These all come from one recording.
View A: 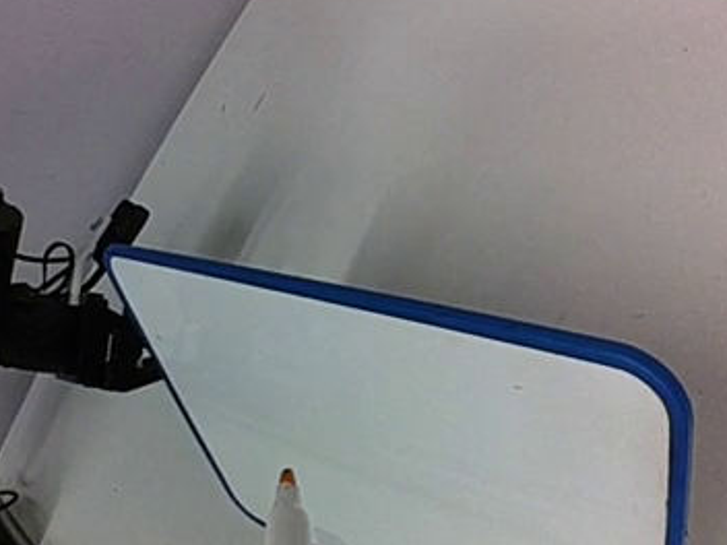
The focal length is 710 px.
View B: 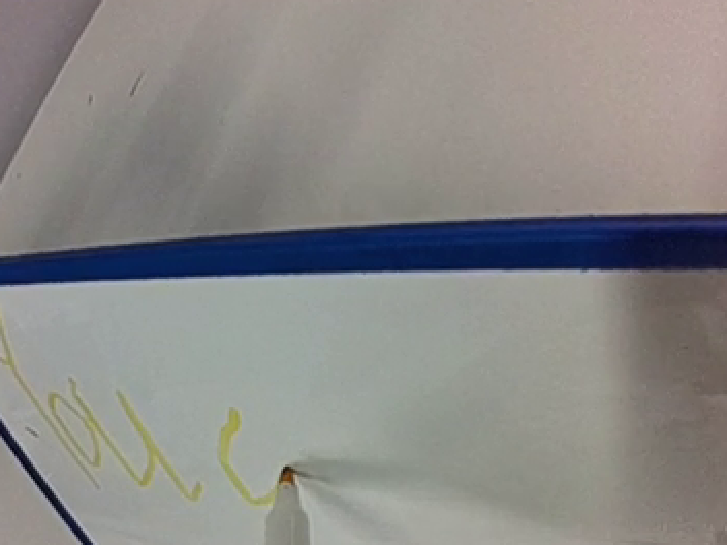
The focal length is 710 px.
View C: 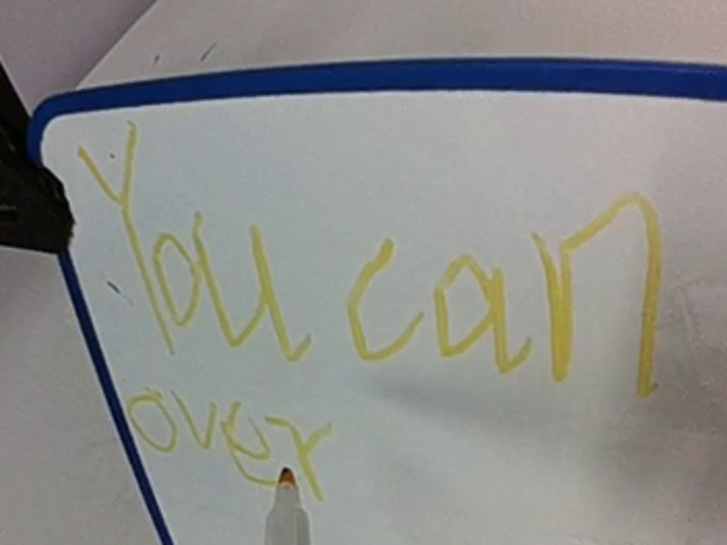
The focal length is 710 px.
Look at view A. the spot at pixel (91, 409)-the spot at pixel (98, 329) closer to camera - the spot at pixel (98, 329)
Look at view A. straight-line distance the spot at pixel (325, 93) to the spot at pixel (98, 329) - 327 mm
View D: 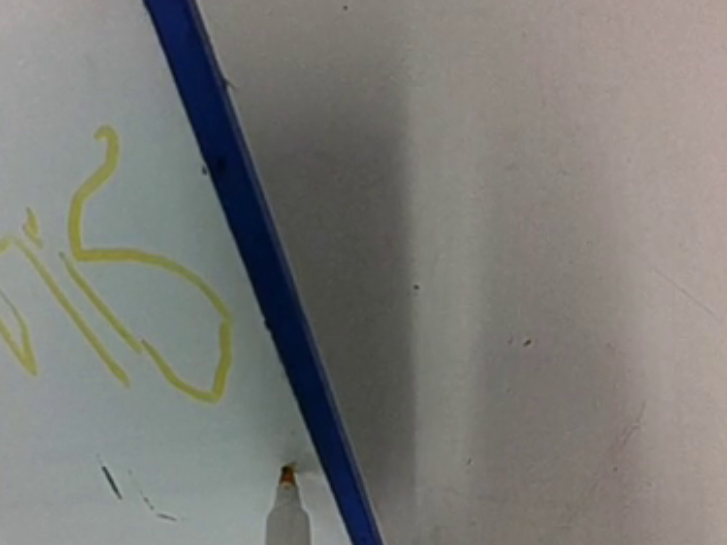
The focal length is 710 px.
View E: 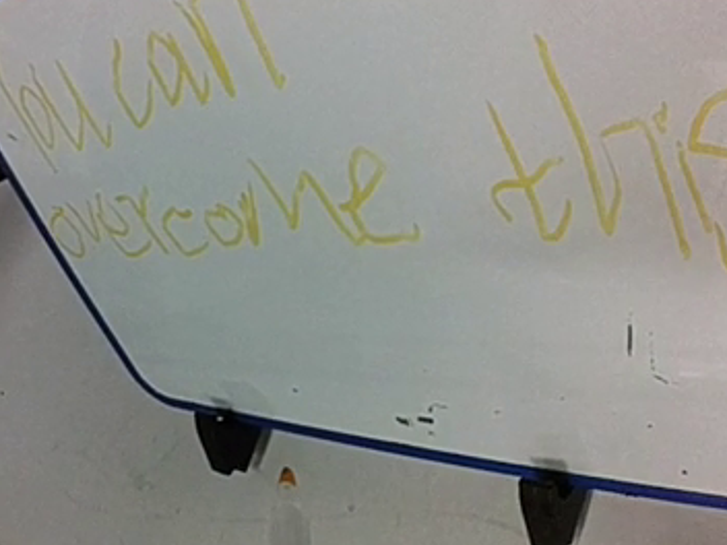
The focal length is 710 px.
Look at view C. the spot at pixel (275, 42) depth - 562 mm
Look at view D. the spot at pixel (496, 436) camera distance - 212 mm
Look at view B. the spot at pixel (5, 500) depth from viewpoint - 415 mm
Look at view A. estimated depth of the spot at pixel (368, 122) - 613 mm
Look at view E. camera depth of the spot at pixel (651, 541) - 225 mm
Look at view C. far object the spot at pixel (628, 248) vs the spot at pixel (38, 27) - the spot at pixel (38, 27)
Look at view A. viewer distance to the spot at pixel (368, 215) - 555 mm
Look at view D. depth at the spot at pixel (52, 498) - 153 mm
